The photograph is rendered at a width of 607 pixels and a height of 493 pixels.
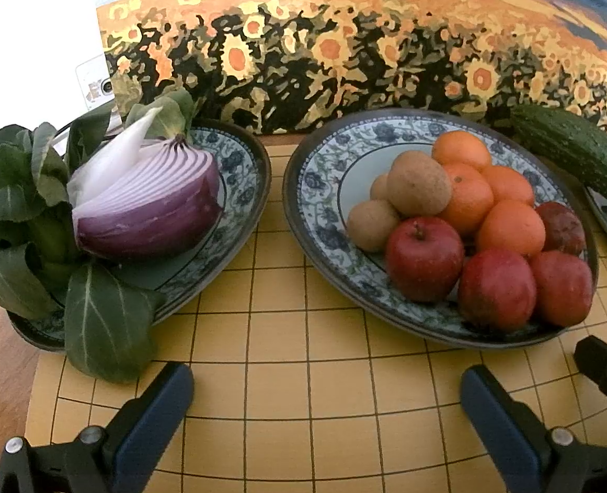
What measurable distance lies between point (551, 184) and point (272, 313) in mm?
190

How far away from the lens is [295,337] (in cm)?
12.3

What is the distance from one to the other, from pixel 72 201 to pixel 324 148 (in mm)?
137

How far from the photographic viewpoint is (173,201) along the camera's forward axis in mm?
103

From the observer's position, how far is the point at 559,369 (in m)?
0.101

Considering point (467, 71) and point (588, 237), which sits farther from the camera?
point (467, 71)

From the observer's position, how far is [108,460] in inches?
2.06

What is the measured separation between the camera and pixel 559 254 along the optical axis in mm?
93

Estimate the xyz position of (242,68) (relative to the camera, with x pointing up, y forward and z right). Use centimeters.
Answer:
(12.3, 19.5, -4.3)

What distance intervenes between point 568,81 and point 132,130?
0.303 metres

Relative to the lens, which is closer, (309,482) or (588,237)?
(309,482)

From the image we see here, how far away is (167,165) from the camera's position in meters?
0.117

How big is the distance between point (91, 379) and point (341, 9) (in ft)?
0.805

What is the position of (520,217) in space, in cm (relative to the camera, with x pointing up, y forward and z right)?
(1.4, 10.9, 8.8)

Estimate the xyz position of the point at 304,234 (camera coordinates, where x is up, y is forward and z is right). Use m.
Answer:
(0.005, 0.132, 0.000)

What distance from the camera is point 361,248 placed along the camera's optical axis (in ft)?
0.447

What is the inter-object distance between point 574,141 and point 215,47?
246mm

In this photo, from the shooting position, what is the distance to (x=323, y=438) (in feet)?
0.316

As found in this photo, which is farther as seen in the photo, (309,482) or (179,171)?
(179,171)

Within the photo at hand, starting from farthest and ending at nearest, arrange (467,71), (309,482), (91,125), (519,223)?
(467,71) → (91,125) → (519,223) → (309,482)

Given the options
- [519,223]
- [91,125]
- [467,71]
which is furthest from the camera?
[467,71]

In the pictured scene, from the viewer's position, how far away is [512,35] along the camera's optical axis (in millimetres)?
156

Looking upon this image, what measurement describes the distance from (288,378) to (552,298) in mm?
104
